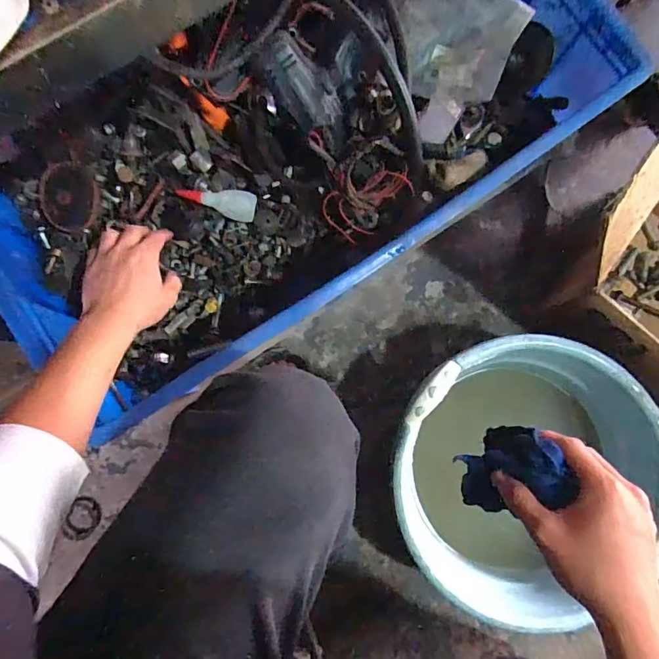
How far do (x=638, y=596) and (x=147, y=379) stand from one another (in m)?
0.512

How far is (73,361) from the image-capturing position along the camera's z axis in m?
0.406

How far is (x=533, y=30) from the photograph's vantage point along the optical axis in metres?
0.575

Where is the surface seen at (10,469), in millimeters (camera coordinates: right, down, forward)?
(-221, 97, 328)

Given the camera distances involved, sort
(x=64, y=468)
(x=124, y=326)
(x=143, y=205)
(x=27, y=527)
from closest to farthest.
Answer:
(x=27, y=527)
(x=64, y=468)
(x=124, y=326)
(x=143, y=205)

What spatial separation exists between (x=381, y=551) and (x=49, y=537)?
1.866 ft

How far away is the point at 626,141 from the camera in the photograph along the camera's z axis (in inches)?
34.28

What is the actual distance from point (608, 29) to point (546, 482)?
0.493m

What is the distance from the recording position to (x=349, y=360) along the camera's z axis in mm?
829

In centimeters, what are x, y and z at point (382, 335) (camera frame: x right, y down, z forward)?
(9.4, 1.1, 83.4)

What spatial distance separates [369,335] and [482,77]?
0.448 meters

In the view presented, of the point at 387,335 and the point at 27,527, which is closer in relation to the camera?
the point at 27,527

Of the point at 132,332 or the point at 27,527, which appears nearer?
the point at 27,527

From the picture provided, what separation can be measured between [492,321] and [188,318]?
522 mm

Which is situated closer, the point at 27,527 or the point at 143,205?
the point at 27,527

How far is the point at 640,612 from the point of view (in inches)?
12.40

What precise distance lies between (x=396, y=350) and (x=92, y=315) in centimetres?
52.0

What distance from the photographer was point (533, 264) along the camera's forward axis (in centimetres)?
85.6

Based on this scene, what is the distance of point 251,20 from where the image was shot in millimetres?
516

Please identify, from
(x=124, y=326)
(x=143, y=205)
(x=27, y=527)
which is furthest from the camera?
(x=143, y=205)

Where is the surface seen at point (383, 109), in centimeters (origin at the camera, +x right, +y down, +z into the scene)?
(6.1, -24.7, 53.3)

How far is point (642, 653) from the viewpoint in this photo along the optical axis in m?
0.304

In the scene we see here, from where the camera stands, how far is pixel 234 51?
0.532 m
